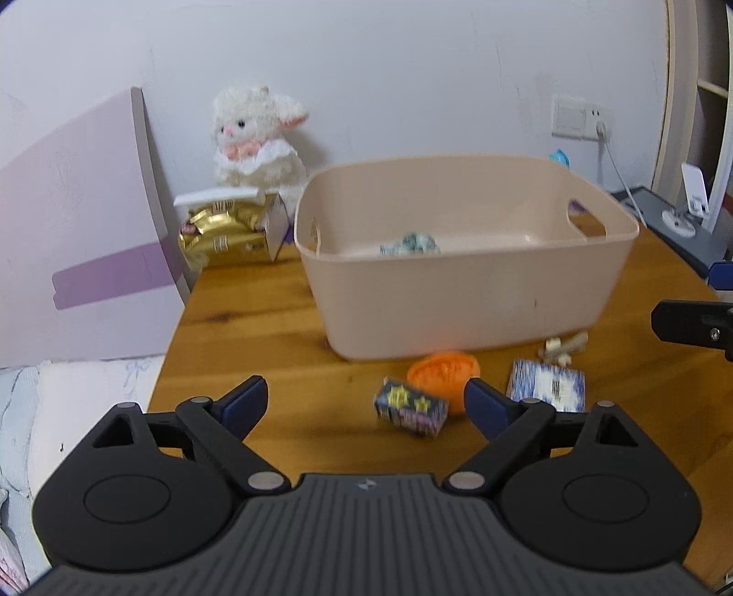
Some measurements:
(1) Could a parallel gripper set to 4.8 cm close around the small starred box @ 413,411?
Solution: Yes
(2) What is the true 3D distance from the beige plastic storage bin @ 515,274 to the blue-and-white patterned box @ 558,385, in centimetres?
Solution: 9.6 cm
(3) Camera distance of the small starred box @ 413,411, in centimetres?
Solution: 23.0 cm
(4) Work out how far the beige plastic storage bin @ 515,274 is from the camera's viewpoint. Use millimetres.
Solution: 217 mm
